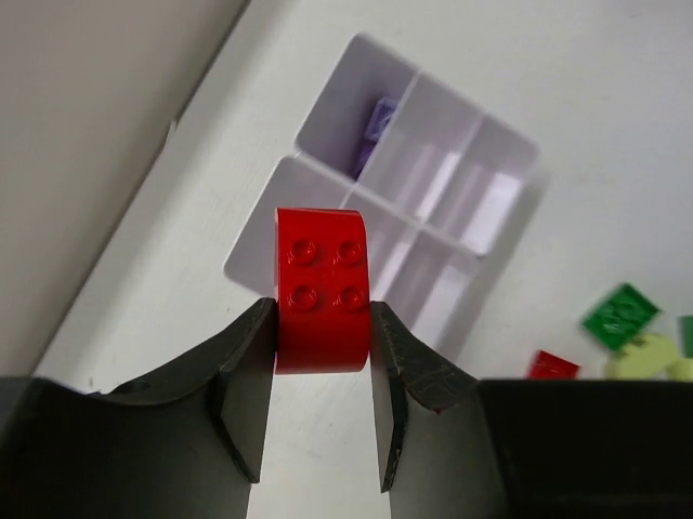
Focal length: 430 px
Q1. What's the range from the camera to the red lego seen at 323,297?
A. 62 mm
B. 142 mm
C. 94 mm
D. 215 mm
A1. B.

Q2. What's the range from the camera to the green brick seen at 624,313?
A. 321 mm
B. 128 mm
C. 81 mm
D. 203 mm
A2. A.

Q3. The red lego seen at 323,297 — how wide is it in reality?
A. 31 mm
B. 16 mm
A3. A.

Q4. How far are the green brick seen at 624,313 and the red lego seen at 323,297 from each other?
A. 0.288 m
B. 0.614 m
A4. A.

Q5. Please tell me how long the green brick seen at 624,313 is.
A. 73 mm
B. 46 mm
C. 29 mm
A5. B.

